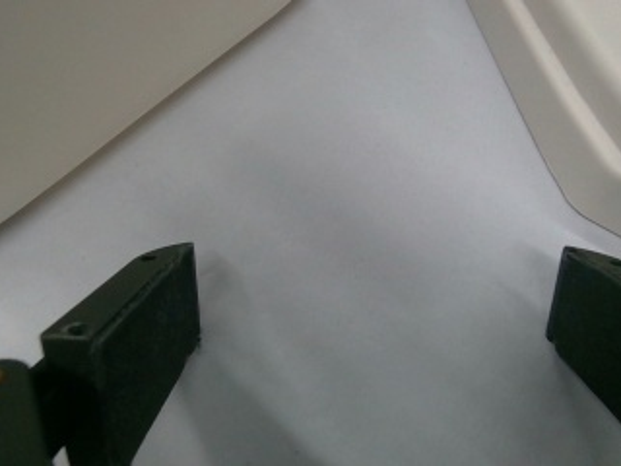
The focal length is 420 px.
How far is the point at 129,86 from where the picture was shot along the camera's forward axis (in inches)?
4.86

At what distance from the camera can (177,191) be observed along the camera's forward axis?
5.03 inches

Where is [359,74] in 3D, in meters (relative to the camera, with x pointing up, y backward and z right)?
(0.054, -0.143, 0.017)

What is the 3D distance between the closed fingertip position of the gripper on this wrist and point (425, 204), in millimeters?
26

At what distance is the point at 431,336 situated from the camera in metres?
0.105

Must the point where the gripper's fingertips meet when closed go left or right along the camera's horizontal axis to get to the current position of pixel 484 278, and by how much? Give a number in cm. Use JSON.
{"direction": "right", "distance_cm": 3.2}

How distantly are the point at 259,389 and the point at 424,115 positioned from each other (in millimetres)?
96

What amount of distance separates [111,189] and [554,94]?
0.435 ft

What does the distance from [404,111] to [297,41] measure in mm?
48

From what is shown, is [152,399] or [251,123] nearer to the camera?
[152,399]

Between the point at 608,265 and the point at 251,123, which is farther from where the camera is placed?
the point at 251,123

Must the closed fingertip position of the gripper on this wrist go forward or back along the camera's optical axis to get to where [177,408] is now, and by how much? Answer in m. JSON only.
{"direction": "back", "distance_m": 0.026}

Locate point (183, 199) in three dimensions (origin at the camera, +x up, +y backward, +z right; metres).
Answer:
(0.010, -0.126, -0.037)

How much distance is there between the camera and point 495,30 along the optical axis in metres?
0.140

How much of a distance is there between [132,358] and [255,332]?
0.104ft

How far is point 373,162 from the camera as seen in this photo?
0.421ft

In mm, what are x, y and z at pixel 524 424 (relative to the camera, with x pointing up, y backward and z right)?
(-40, -85, 45)

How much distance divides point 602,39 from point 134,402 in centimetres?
13.5

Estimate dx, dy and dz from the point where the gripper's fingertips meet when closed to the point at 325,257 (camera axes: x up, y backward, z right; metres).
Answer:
(0.000, -0.004, -0.010)

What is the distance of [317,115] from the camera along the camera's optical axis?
0.449ft

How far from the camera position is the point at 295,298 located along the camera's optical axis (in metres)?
0.112

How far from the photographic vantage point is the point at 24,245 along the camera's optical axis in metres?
0.123

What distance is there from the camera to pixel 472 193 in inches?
4.82

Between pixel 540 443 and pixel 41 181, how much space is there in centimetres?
14.0
